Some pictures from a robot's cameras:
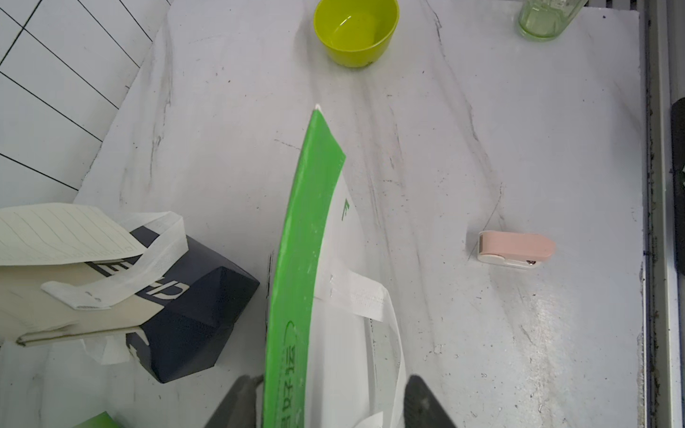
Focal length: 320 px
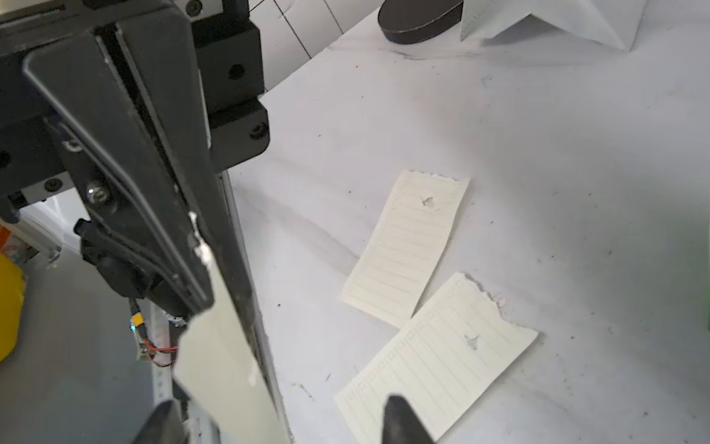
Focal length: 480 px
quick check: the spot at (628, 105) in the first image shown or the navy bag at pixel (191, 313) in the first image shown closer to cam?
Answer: the navy bag at pixel (191, 313) in the first image shown
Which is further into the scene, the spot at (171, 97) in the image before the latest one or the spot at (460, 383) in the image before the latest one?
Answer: the spot at (171, 97) in the image before the latest one
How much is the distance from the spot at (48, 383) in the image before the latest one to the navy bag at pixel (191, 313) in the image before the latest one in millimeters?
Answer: approximately 270 millimetres
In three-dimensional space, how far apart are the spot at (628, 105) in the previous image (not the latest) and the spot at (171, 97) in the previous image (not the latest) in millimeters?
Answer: approximately 600 millimetres
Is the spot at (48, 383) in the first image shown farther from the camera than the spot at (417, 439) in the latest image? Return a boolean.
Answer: true
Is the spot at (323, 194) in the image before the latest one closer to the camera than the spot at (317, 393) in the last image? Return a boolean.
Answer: true
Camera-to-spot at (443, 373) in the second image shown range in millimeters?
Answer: approximately 352 millimetres
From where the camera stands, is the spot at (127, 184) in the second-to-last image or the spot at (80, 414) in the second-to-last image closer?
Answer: the spot at (80, 414) in the second-to-last image
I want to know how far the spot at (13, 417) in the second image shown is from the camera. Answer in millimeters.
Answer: approximately 528 millimetres
